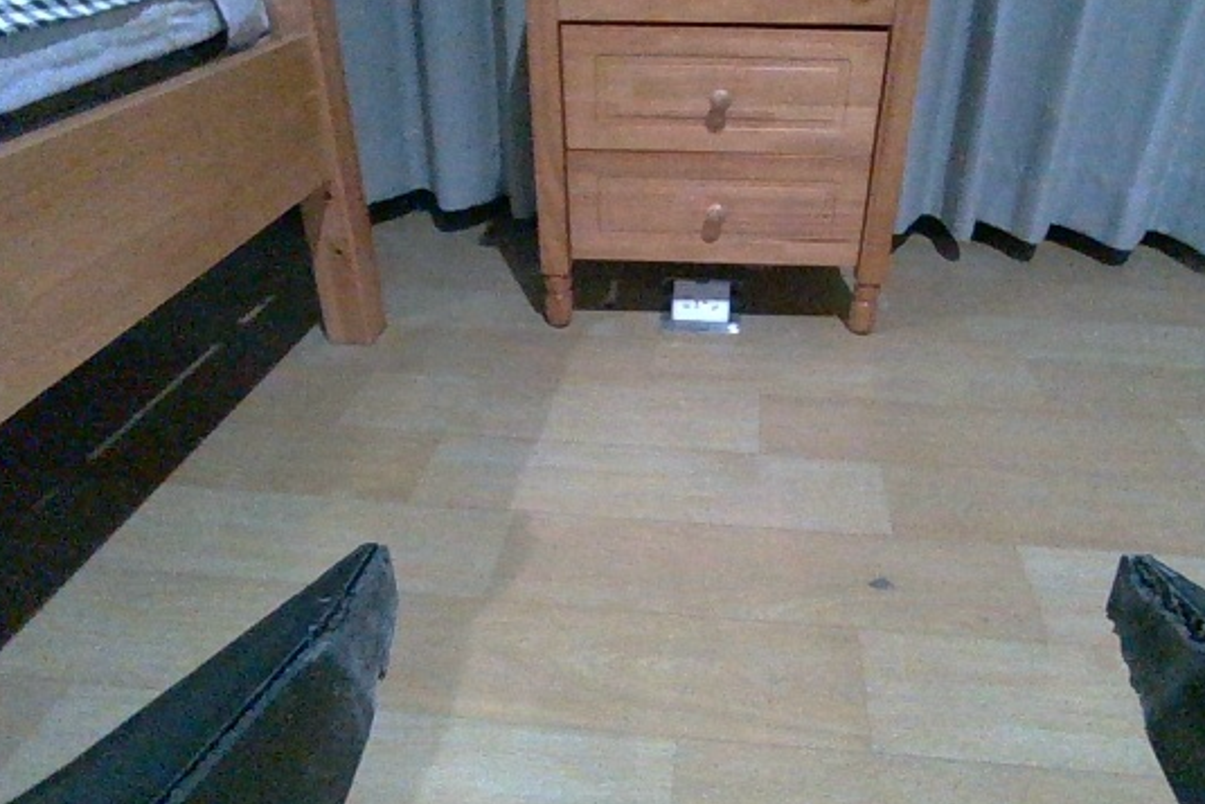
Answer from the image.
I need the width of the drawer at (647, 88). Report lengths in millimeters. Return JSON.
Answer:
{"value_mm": 140}
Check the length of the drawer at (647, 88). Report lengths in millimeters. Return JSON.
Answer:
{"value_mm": 374}
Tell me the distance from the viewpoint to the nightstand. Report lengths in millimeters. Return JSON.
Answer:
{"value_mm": 1058}
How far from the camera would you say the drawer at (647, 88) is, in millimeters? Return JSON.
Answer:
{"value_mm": 1073}
